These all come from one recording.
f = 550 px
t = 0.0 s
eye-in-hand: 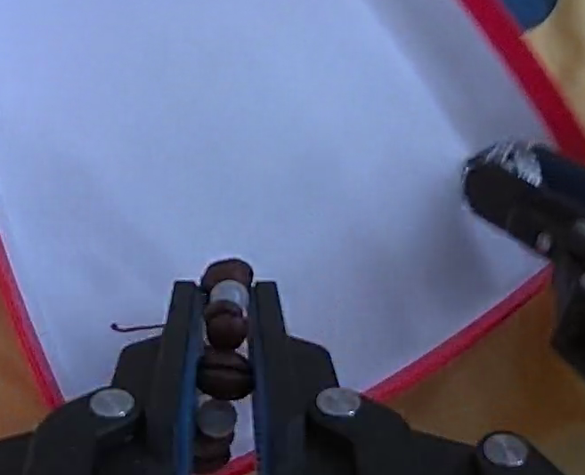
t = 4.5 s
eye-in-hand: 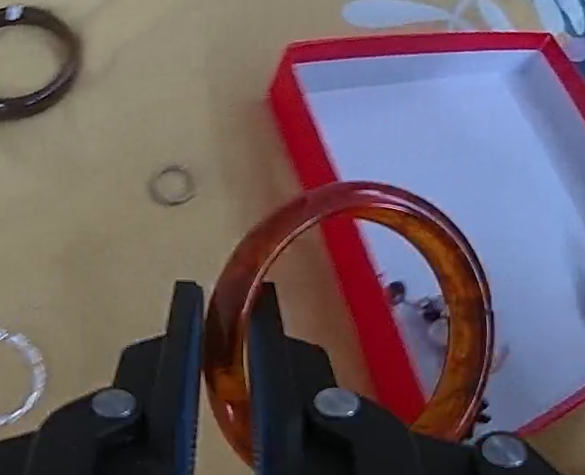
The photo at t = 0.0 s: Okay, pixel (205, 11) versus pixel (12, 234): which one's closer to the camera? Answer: pixel (12, 234)
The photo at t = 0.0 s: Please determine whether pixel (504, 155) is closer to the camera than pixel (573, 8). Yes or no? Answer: Yes.
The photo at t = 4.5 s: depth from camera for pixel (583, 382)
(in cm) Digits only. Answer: 26.5
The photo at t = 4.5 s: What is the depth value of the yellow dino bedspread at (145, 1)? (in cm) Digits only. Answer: 29.2
